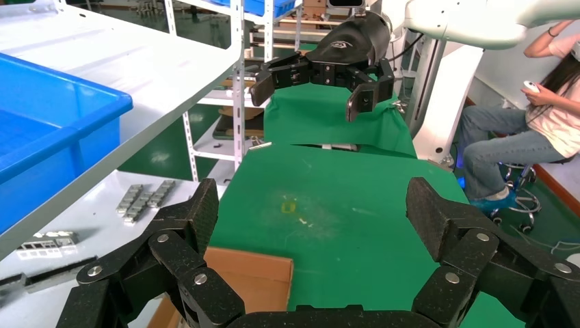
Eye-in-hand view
1. What's the range from the camera to the box located at (249, 277)?
A) 53.1 cm B) 32.0 cm
A
2. Pixel (271, 280) is how far from the camera?
A) 52.8 cm B) 35.3 cm
A
3. Tell me whether pixel (223, 52) is closer to the camera than pixel (61, 184).
A) Yes B) No
B
4. Tell me the distance from the viewpoint to pixel (111, 126).
A) 5.5 cm B) 18.2 cm C) 33.0 cm D) 10.0 cm
C
5. What's the distance from my viewpoint to pixel (173, 28)?
A) 35.3 cm B) 85.8 cm C) 133.8 cm D) 55.1 cm
C
6. What's the difference between how far pixel (435, 94) is and how far pixel (85, 109) is from the camera?
A) 651.6 cm B) 151.1 cm C) 72.7 cm D) 313.7 cm
B
